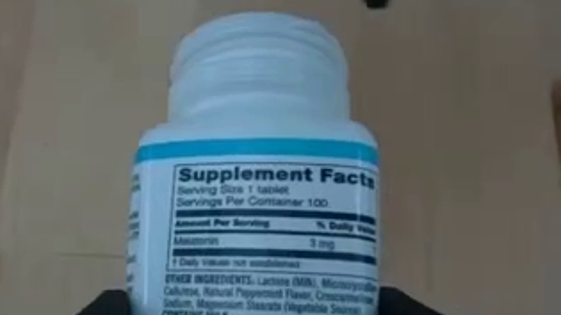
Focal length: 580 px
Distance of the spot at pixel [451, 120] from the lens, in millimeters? 151 millimeters from the camera.
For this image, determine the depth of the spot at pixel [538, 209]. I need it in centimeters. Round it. It's roughly 14 centimeters from the lens.
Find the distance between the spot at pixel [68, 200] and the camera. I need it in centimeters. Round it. Its depth is about 14 centimeters.
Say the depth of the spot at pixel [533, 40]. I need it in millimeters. That's 161 millimeters.
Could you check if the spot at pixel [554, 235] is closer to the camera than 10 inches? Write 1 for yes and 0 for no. 1
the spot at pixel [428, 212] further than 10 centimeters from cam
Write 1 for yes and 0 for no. 1
